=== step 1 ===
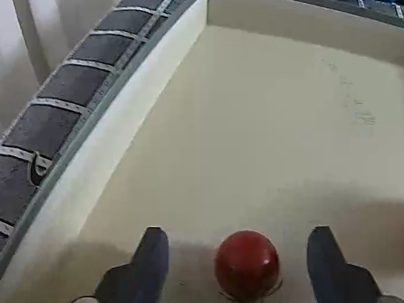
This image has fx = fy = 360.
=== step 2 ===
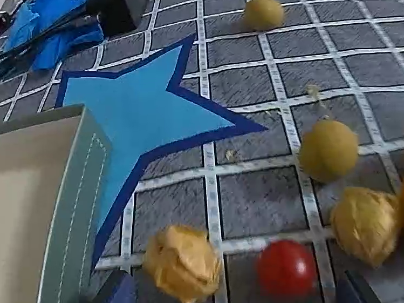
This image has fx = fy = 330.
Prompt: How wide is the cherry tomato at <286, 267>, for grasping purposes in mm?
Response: 21 mm

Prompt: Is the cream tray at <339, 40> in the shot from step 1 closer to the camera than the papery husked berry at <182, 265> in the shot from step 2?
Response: No

